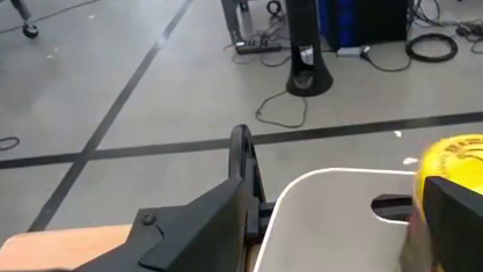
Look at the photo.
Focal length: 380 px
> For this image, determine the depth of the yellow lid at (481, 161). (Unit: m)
0.123
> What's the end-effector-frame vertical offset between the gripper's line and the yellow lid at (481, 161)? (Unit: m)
up: 0.004
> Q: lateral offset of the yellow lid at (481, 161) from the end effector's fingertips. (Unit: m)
right: 0.051
